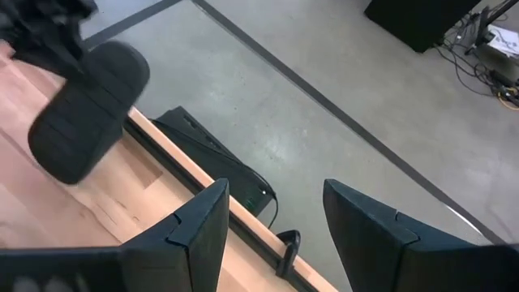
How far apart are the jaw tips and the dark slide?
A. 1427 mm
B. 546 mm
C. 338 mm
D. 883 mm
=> C
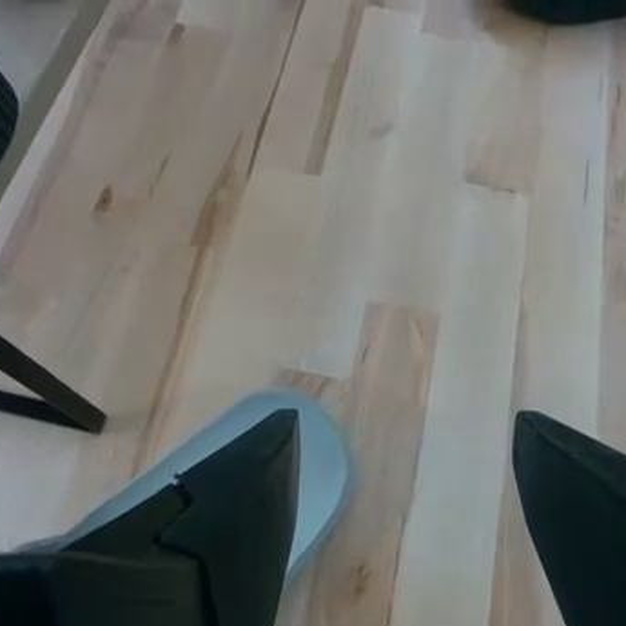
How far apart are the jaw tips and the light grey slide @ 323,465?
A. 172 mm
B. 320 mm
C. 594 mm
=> A
